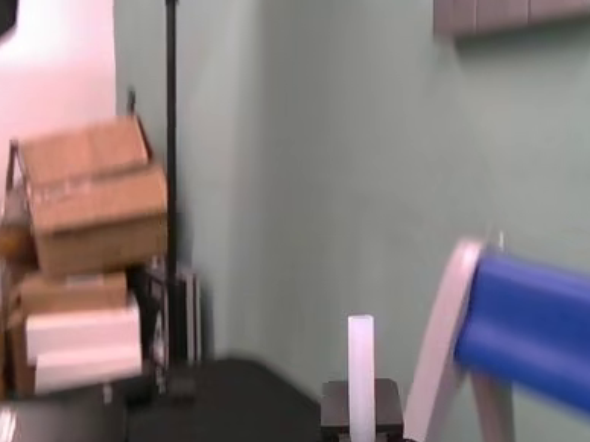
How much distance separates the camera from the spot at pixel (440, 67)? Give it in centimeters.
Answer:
90.7 cm
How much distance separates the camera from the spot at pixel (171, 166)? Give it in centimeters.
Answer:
122.6 cm
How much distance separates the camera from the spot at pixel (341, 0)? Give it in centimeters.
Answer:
111.6 cm
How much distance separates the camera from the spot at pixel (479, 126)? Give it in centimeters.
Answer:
85.1 cm
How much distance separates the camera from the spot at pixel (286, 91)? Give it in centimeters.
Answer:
132.4 cm
